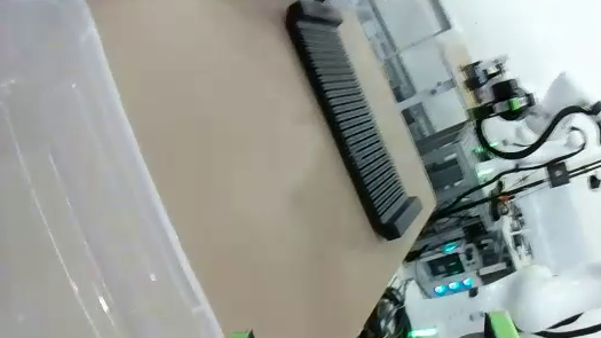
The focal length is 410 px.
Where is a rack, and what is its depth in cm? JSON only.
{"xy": [349, 117], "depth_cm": 78.6}
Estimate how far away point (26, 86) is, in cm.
27.1
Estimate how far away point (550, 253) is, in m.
2.523
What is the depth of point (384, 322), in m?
0.952
